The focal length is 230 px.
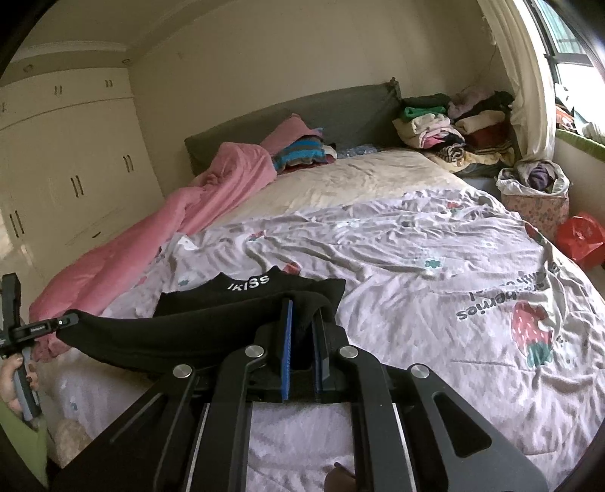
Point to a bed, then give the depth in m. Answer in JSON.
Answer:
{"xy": [416, 265], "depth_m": 0.392}

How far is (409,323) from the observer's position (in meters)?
0.288

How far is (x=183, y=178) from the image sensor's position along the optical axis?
2406 mm

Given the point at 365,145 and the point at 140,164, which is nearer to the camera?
the point at 365,145

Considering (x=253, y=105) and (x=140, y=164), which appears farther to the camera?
(x=140, y=164)

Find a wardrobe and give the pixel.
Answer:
(68, 159)

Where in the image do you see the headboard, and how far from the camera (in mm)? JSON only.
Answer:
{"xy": [340, 110], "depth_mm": 1716}

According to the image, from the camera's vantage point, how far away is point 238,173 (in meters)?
1.267

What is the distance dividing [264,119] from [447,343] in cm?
215.3

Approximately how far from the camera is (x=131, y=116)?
1.963 metres

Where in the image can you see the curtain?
(529, 95)

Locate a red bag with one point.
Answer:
(582, 235)

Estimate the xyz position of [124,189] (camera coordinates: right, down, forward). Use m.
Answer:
(-1.986, -0.665, 2.000)

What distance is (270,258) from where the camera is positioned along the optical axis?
550 millimetres

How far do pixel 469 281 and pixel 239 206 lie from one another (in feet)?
3.641

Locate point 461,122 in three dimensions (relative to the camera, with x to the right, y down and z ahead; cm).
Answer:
(110.6, -86.8, 113.9)

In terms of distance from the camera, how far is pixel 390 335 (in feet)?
0.929

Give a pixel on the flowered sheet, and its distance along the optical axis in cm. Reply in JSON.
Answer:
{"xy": [435, 242], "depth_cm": 43.4}

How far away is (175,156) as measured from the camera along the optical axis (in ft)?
7.498

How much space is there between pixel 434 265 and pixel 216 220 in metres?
0.967

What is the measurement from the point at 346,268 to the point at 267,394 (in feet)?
1.297

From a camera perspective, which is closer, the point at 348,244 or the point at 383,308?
the point at 383,308

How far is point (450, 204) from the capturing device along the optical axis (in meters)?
0.547
